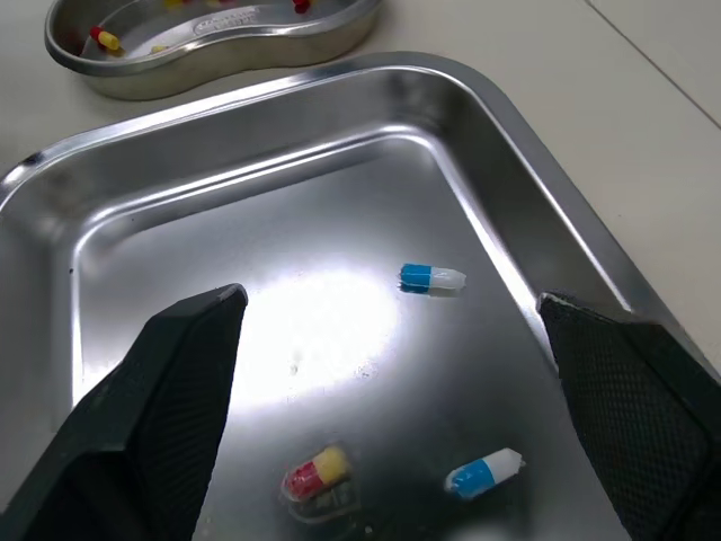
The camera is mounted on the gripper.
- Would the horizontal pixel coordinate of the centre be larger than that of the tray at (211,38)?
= yes
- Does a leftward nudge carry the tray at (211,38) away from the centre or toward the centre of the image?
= away from the centre
